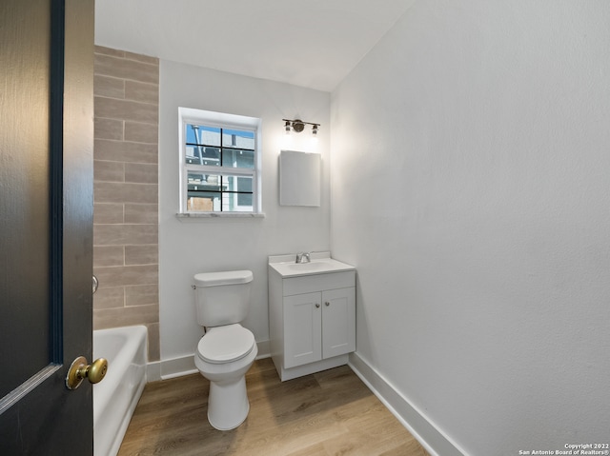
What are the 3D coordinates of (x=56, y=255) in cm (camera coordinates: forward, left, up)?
(48, 50, -6)

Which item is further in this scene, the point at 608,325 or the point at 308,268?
the point at 308,268

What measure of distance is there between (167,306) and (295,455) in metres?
1.35

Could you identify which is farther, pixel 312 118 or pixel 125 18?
pixel 312 118

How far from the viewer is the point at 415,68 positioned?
4.55 ft

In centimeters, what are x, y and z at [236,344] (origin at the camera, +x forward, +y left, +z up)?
(155, 44, -75)

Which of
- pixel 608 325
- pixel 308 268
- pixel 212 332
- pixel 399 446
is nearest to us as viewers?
pixel 608 325

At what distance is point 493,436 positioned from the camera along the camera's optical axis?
1.03 m

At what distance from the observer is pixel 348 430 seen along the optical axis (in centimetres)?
142

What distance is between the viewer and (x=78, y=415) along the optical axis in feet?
1.81

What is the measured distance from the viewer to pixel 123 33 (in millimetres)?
1611

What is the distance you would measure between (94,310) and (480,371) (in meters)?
2.38

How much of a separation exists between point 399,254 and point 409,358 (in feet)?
2.04

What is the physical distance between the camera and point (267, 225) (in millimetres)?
2168

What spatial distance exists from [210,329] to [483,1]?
2.39 meters

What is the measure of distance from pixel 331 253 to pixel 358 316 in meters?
0.65

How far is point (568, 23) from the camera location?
0.80m

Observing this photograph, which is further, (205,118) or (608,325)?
(205,118)

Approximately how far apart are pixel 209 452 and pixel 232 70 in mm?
2620

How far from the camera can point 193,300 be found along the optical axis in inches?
77.2

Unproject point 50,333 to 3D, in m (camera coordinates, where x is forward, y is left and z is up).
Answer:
(0.47, 0.50, -0.21)

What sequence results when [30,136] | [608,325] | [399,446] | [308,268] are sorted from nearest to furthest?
[30,136], [608,325], [399,446], [308,268]

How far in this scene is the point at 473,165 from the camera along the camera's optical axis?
1094 millimetres
